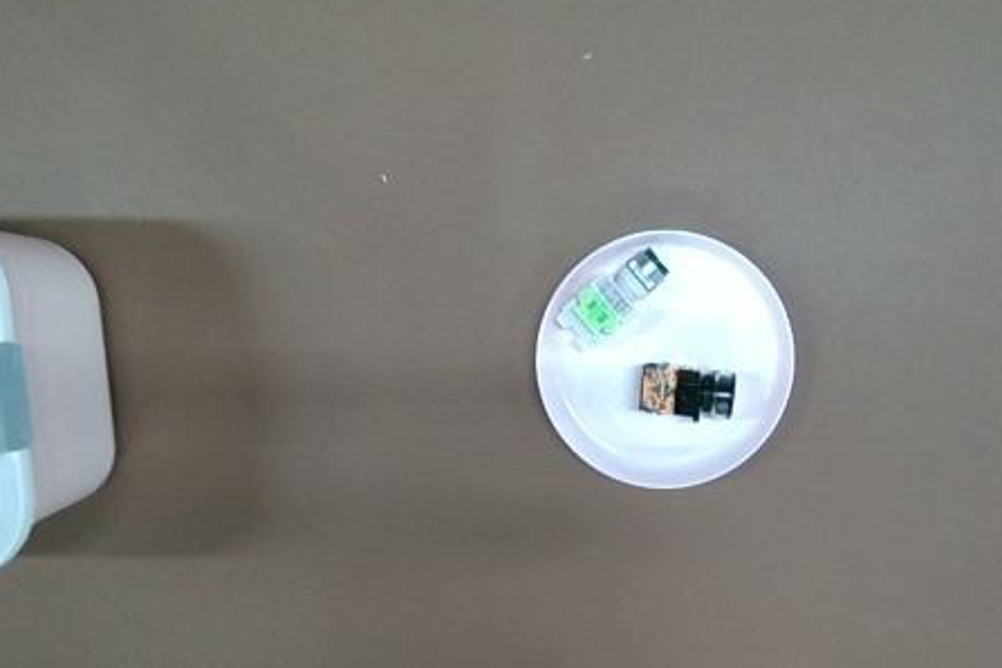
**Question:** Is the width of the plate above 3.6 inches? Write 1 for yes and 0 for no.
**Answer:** 1

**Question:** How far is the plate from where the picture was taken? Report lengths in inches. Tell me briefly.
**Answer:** Approximately 24.6 inches.

